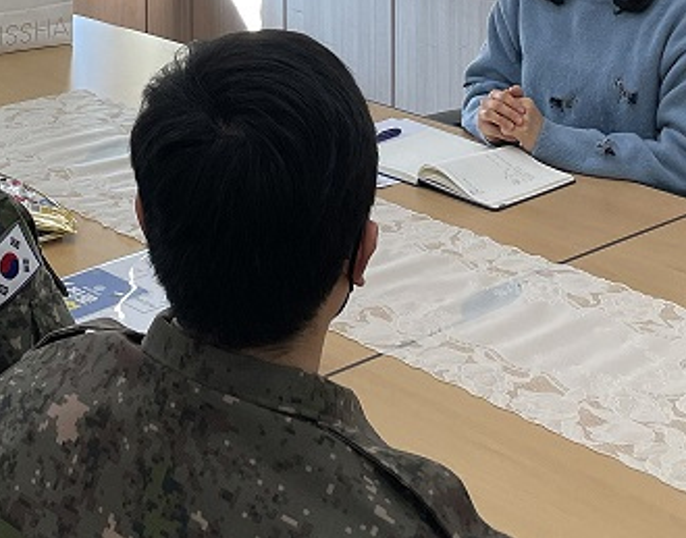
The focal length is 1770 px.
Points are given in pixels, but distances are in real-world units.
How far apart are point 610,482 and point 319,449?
78 cm

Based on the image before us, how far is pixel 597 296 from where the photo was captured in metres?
2.41

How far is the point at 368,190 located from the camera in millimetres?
1221

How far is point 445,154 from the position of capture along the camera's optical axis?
117 inches

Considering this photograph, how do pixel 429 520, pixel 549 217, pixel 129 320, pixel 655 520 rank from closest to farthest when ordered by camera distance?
pixel 429 520, pixel 655 520, pixel 129 320, pixel 549 217

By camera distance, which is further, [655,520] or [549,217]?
[549,217]

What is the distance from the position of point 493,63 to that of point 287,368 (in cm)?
216

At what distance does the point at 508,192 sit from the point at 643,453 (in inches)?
36.0

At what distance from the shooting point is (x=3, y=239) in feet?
5.59

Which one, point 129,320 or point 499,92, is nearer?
point 129,320

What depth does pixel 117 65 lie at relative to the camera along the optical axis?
3.59 metres

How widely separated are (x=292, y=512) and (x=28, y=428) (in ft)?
0.70

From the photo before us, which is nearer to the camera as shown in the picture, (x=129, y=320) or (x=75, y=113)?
(x=129, y=320)

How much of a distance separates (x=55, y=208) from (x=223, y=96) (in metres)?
1.52

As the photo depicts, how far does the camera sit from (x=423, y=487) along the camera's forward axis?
1188 mm

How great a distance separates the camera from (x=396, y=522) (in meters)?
1.17

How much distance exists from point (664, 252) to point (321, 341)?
1.41 metres

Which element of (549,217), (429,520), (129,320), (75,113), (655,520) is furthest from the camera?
(75,113)

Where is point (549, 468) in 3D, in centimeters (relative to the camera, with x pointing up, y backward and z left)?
(-21, -194, -22)

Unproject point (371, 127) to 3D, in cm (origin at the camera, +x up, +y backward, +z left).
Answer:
(10, -124, -2)

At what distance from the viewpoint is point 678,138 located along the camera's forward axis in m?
2.94

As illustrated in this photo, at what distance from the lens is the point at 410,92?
4.79 metres

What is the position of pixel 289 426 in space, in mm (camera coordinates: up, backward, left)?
(-106, -1190, 36)
